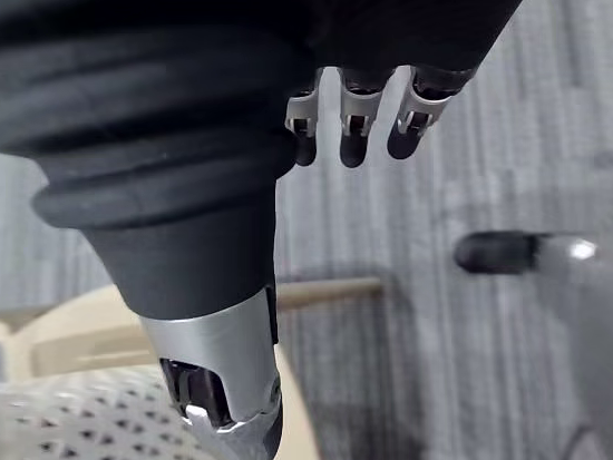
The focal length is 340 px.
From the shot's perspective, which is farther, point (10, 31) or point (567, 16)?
point (567, 16)

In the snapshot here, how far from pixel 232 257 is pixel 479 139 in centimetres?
64.3

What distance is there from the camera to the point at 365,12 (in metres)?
0.064

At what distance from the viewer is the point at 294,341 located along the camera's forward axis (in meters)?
0.696

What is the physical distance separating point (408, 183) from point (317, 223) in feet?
0.652

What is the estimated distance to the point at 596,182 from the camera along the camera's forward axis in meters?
0.519

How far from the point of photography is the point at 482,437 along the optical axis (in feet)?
1.780

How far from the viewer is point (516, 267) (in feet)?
1.780

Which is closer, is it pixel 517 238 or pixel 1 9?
pixel 1 9

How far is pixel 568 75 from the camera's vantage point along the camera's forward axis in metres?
0.557

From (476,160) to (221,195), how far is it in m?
0.632

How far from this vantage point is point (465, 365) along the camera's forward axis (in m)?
0.563

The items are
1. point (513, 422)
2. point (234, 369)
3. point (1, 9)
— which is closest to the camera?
point (1, 9)

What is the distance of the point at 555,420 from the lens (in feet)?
1.653

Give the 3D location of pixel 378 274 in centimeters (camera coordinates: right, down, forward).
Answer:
(13.6, 8.5, 64.0)

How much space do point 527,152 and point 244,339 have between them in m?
0.639

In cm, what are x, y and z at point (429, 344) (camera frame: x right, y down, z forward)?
(21.5, 20.1, 58.7)

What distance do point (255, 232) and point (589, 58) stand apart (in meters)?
0.723

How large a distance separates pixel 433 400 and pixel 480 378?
0.089 m

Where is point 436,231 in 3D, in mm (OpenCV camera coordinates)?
(230, 2, 605)

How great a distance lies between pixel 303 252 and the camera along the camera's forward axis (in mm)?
719

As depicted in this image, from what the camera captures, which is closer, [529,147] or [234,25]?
[234,25]

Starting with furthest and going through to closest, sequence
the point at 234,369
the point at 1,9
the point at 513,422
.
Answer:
the point at 513,422, the point at 234,369, the point at 1,9
